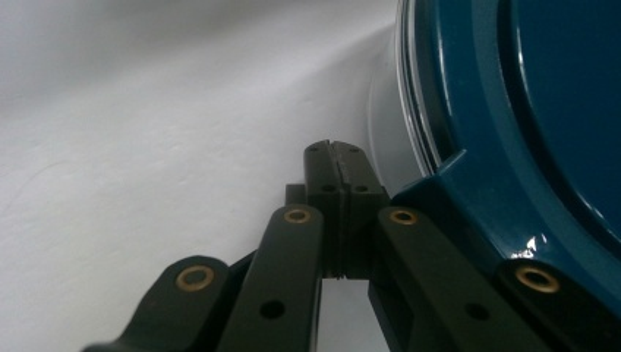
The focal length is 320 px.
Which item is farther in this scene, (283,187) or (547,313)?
(283,187)

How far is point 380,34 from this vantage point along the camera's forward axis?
14.4 centimetres

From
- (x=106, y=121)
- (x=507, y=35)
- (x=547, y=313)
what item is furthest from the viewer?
(x=106, y=121)

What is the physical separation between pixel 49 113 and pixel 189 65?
4.8 centimetres

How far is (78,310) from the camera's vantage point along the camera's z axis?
96 mm

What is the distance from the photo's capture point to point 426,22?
0.077 m

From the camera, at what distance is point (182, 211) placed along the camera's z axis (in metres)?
0.109

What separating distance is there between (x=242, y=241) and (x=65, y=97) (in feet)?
0.253

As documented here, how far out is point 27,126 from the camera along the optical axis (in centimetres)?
10.1

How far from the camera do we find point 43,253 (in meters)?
0.096

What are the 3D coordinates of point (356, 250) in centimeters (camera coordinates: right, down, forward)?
(1.2, 2.0, 8.3)

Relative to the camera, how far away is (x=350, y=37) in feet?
0.458

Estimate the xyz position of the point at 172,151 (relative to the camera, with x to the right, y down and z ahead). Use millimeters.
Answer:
(-48, -8, 112)

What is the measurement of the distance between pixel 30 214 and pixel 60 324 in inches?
1.37

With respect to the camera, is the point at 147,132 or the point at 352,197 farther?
the point at 147,132

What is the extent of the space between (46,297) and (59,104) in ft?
0.201

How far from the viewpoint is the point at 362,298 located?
11.7cm

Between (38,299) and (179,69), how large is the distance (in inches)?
3.40

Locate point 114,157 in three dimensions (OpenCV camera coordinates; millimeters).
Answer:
(-65, -6, 106)

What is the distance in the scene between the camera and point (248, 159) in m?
0.118

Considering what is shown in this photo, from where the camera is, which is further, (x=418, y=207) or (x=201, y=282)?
(x=418, y=207)

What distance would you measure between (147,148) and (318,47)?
7.9 centimetres

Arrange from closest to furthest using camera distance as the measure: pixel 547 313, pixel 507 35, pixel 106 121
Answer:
1. pixel 547 313
2. pixel 507 35
3. pixel 106 121
